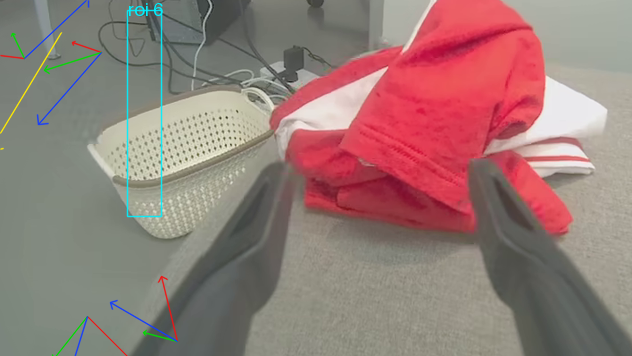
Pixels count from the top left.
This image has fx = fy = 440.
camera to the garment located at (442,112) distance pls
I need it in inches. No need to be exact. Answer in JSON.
{"answer_in": 9}
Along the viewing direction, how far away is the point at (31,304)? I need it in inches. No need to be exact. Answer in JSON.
{"answer_in": 36}
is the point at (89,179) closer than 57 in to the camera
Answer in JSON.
{"answer": true}
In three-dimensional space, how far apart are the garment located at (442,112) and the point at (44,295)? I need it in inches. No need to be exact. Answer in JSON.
{"answer_in": 36}
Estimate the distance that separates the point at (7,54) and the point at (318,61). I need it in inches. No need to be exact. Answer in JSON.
{"answer_in": 47}
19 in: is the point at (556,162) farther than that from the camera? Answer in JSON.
{"answer": false}
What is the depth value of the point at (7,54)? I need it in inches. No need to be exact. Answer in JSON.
{"answer_in": 68}
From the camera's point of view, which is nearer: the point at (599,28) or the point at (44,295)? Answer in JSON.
{"answer": "point at (599,28)"}
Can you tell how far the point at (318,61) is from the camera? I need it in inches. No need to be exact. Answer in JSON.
{"answer_in": 54}
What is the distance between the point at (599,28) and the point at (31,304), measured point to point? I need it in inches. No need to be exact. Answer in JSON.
{"answer_in": 45}
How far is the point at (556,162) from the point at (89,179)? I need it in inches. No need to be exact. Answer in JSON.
{"answer_in": 44}
